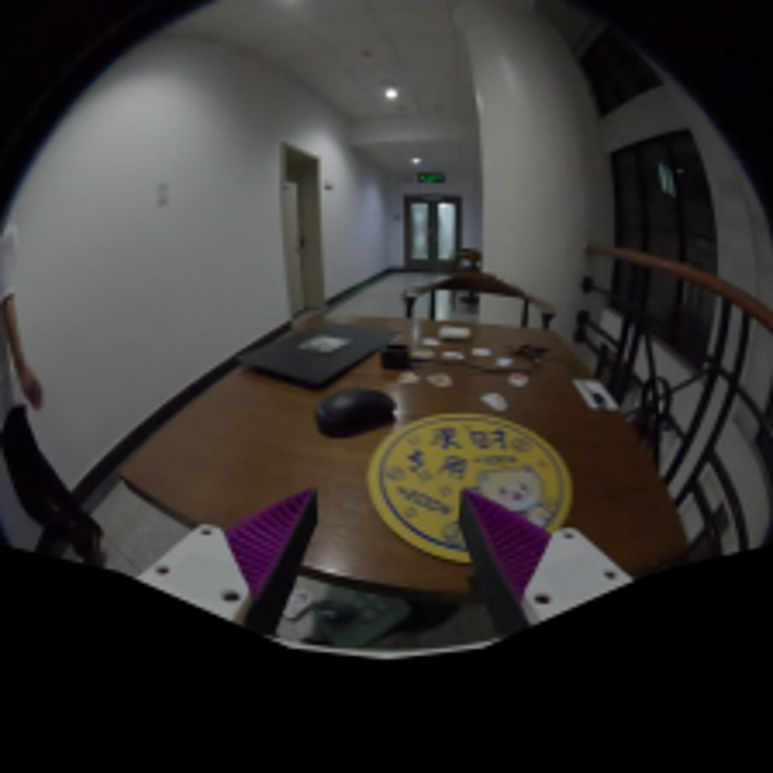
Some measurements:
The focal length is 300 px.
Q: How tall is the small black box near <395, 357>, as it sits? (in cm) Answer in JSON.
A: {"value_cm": 2.9}
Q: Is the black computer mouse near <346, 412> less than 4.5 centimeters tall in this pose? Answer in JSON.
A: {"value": true}
